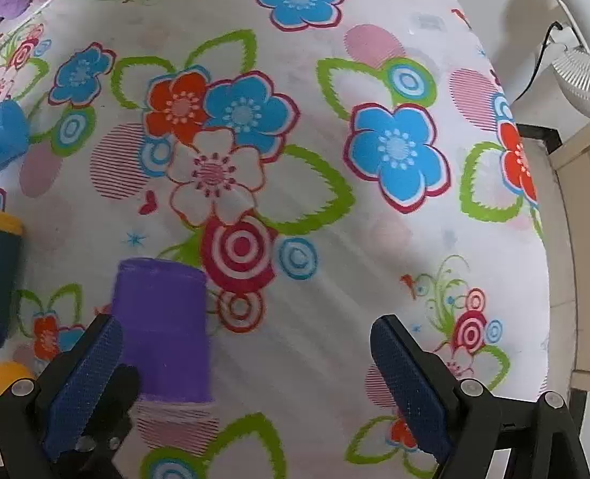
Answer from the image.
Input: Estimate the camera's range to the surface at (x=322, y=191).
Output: About 0.217 m.
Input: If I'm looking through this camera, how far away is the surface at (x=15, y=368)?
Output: About 0.161 m.
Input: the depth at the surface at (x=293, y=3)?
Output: About 0.253 m.
